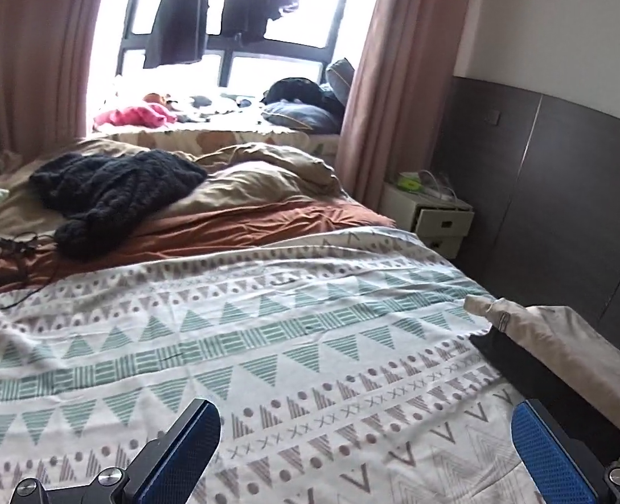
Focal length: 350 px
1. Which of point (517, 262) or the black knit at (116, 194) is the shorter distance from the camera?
black knit at (116, 194)
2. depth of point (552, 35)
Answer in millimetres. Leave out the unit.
1205
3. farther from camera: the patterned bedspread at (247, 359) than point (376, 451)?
yes
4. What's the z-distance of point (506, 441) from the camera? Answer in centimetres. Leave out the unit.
41.9
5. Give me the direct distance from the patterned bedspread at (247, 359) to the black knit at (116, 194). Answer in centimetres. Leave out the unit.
62.1
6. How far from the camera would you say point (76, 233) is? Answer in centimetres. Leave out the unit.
74.1
